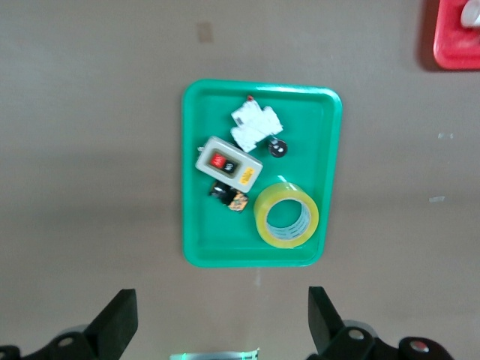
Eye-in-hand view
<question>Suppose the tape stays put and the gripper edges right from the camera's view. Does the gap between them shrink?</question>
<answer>yes</answer>
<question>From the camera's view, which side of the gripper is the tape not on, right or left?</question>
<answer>left</answer>
